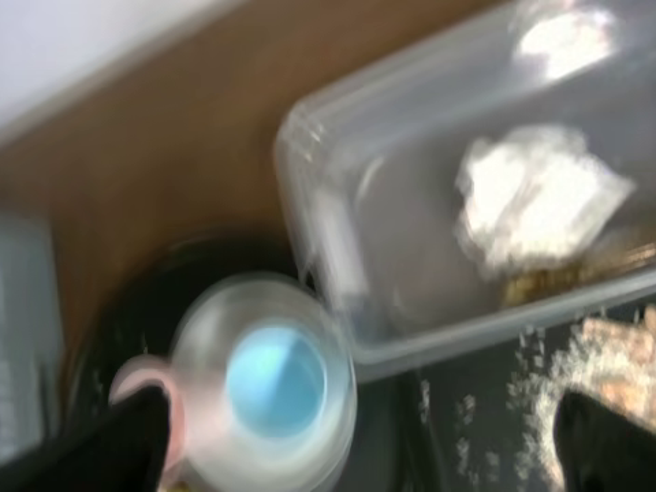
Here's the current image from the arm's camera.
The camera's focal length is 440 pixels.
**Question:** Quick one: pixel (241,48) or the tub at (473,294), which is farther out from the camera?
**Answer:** pixel (241,48)

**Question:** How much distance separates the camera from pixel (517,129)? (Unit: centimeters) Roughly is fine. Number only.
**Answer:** 36

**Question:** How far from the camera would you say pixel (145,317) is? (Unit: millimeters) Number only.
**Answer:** 472

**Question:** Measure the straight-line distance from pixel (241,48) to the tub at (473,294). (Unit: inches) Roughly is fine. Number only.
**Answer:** 14

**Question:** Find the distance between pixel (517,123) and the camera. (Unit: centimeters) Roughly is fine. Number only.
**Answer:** 36

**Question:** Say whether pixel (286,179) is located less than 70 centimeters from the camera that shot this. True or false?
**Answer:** True.

